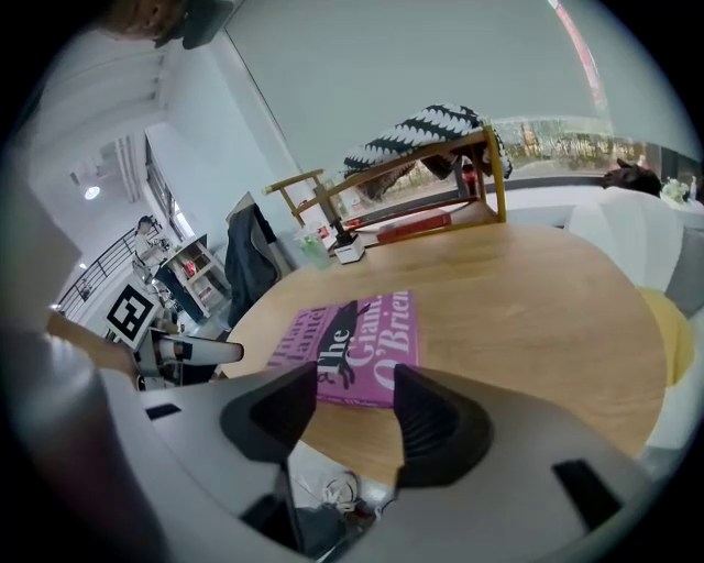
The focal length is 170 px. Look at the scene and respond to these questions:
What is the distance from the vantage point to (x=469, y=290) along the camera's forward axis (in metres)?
0.229

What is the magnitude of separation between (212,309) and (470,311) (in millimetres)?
2360

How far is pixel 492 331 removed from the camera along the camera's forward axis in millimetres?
165

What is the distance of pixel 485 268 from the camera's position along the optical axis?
0.247 m

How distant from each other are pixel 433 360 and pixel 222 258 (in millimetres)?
2080

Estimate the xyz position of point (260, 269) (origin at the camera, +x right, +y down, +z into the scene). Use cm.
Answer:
(-43.7, -5.7, 69.3)

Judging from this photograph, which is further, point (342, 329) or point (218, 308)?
point (218, 308)

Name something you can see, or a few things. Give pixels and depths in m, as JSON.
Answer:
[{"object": "book", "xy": [359, 348], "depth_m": 0.204}]

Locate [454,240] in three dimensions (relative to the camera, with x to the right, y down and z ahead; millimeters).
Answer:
(239, -102, 359)

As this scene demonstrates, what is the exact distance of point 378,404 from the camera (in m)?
0.142

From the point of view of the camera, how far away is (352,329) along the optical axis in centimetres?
23.5

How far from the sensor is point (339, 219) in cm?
44.7

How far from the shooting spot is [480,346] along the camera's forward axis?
0.159 meters

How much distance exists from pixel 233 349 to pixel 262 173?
1099 millimetres

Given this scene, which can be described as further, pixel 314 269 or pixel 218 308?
pixel 218 308

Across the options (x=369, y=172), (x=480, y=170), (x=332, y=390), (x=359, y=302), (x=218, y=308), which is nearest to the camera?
(x=332, y=390)

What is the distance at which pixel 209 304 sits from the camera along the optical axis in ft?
5.524

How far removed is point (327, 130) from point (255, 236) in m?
0.709
